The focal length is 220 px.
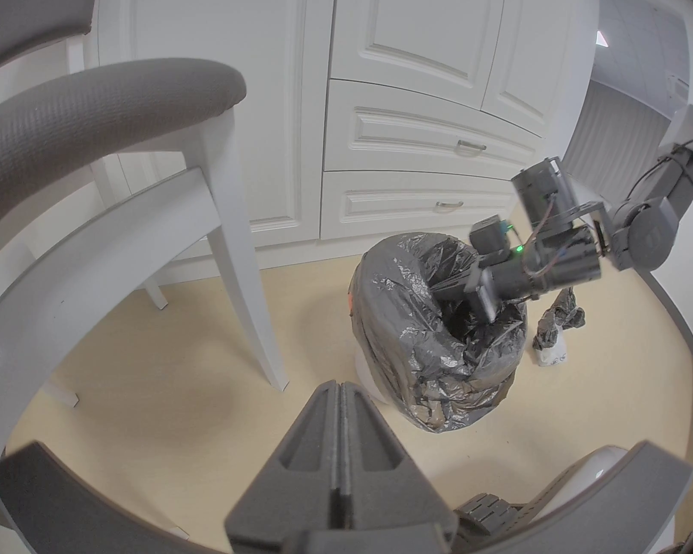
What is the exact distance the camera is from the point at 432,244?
33.1 centimetres

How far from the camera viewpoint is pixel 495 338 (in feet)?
0.678

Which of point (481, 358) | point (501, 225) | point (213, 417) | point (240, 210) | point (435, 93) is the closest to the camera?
point (240, 210)

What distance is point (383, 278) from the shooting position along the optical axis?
0.845ft

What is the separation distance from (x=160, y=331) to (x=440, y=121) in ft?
2.651

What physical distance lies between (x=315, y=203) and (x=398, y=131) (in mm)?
246

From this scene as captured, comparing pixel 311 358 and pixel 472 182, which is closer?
pixel 311 358

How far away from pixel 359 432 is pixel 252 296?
158 mm

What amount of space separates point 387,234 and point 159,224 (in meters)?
0.609

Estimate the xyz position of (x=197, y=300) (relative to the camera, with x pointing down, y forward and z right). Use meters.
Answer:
(0.060, 0.481, -0.368)

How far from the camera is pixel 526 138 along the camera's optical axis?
1.718 ft

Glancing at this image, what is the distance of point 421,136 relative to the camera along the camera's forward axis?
17.47 inches

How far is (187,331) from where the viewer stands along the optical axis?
1.384 ft

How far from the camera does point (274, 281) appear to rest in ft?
1.819

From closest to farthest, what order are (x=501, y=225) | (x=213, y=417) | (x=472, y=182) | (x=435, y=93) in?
(x=501, y=225), (x=213, y=417), (x=435, y=93), (x=472, y=182)

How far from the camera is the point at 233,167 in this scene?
115 mm

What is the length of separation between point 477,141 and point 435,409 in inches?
25.11

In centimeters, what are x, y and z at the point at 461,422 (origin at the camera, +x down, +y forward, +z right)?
(15.4, 19.5, 12.2)

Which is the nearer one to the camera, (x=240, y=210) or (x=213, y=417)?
(x=240, y=210)

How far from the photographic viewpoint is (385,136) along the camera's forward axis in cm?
42.1

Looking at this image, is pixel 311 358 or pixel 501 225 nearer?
pixel 501 225

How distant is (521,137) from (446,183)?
332 mm

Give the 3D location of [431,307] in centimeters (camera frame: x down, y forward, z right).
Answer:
(3.5, 25.0, 9.9)
